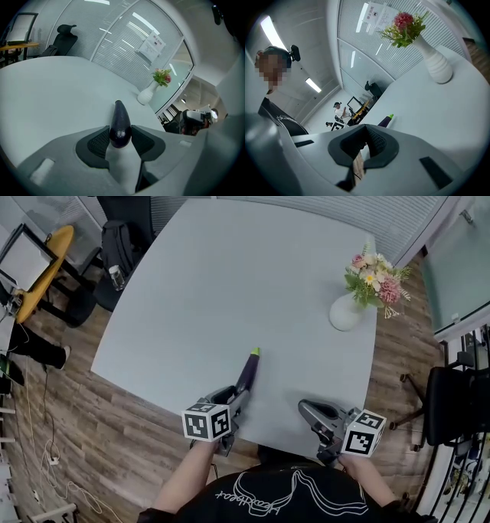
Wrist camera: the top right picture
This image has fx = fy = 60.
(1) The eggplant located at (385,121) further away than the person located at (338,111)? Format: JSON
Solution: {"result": false}
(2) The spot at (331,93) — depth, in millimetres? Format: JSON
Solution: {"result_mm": 3681}
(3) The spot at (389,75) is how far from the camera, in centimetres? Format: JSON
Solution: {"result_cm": 99.8}
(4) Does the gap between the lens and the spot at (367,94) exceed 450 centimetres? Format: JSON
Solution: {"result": false}
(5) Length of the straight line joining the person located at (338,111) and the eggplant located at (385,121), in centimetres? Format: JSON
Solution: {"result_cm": 200.9}
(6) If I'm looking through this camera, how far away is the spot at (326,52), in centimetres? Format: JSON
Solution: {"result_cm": 186.5}
